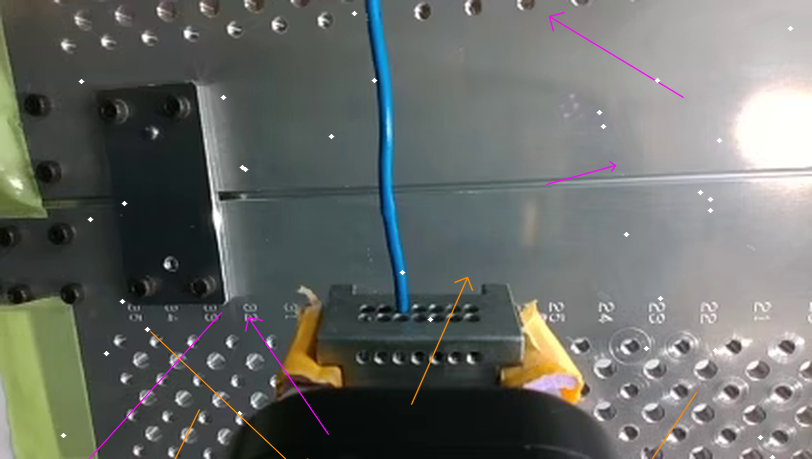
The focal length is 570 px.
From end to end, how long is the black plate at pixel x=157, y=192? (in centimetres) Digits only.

9.9

